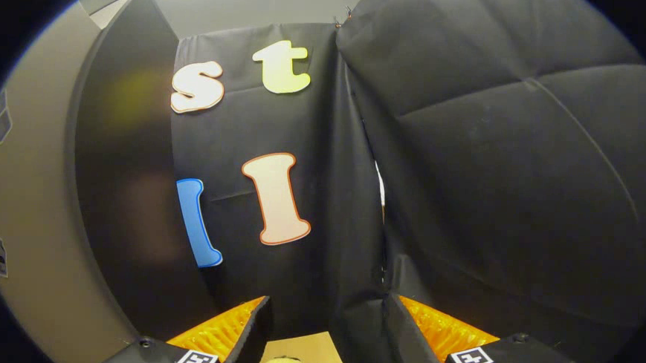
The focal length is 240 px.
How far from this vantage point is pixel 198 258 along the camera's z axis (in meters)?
0.592

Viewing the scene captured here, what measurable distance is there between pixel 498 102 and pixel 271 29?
866 millimetres

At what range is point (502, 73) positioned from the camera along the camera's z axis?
0.777ft

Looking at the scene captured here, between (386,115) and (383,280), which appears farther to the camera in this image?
(383,280)

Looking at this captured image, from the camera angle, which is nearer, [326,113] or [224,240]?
[224,240]

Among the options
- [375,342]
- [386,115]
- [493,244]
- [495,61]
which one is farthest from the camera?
[375,342]

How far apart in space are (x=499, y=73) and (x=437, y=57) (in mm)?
152

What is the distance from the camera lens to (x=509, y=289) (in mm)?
275

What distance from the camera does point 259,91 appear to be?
720 millimetres

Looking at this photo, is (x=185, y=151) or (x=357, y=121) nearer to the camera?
(x=185, y=151)

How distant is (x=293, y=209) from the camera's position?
2.383 ft

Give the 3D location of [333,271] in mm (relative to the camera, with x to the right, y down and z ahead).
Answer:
(34, 348, 764)

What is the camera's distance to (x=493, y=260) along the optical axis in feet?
1.052

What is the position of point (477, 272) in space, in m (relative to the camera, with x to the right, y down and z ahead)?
(0.303, 0.195, 0.364)

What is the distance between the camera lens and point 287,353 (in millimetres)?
549

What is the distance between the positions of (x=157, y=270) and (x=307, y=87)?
2.405 feet

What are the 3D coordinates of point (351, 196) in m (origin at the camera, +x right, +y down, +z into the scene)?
(0.091, 0.054, 0.766)

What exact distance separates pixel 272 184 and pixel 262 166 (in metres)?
0.069

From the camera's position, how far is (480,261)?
0.353 m

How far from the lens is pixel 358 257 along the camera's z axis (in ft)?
2.484

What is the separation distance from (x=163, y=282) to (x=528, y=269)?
1.994ft

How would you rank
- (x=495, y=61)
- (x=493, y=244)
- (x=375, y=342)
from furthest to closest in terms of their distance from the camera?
(x=375, y=342) > (x=493, y=244) > (x=495, y=61)

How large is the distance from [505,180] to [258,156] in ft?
2.097
